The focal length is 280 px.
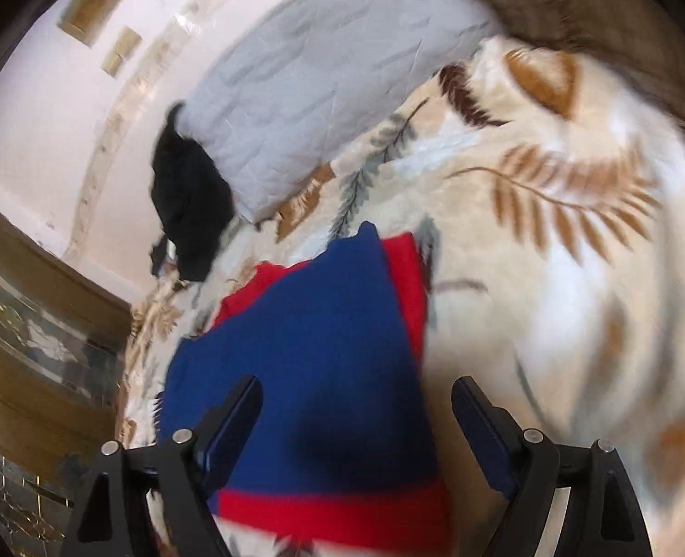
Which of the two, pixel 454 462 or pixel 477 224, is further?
pixel 477 224

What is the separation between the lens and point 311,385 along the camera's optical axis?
184mm

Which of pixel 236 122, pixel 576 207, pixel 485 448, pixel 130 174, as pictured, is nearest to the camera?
pixel 485 448

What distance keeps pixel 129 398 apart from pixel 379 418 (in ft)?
2.740

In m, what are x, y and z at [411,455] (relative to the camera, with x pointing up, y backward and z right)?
(-0.091, -0.122, 0.035)

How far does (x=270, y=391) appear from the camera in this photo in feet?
0.672

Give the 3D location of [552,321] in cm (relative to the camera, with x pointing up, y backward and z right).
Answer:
(-2.1, -12.1, 11.4)

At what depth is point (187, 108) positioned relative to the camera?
1.431 ft

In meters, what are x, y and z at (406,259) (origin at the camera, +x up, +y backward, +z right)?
(0.014, -0.200, 0.046)

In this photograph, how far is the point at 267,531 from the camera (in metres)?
0.146

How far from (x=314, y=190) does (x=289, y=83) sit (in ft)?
0.610

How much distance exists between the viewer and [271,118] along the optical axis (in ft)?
1.223

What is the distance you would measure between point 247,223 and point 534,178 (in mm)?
497

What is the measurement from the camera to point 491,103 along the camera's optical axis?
23.4 cm

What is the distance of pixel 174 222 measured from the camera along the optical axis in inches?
22.77

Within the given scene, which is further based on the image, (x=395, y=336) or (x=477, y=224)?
(x=477, y=224)

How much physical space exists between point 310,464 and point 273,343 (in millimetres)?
111

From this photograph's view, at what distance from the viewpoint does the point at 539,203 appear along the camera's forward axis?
16.1 cm

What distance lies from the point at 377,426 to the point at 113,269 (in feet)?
5.014

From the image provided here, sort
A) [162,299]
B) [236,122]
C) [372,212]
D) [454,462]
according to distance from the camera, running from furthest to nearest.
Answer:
[162,299]
[236,122]
[372,212]
[454,462]

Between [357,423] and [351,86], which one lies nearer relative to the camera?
[357,423]

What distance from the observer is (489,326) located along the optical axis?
0.148 m

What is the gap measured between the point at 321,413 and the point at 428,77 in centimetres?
41.8
